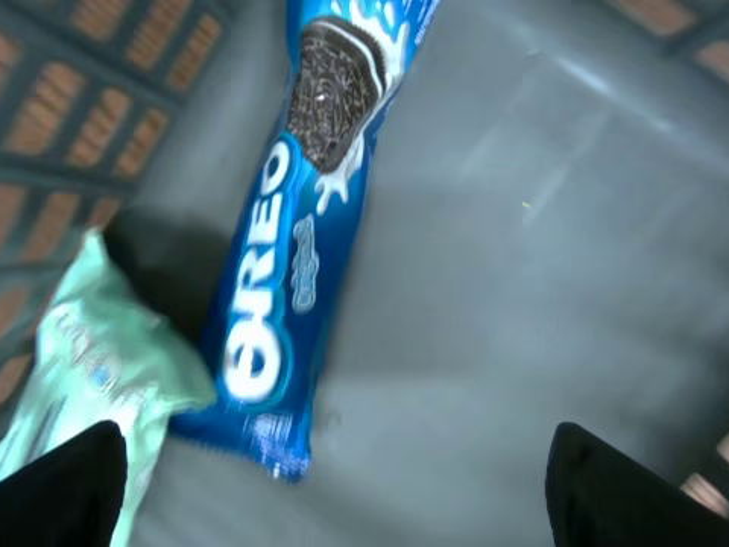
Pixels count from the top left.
Out of the point at <463, 224> and the point at <2, 75>, closest to the camera is the point at <2, 75>.
Between the point at <131, 353> and the point at <409, 195>, the lens is nearest to the point at <131, 353>.
Relative to the camera, the point at <381, 222> sits at a depth of 188mm.
The point at <381, 222> lies at a distance from the point at <409, 195> of about 14mm.
In the comparison between the point at <295, 245> and the point at <201, 292>, the closer to the camera is the point at <295, 245>.
The point at <295, 245> lies at a distance from the point at <463, 224> of about 67mm.
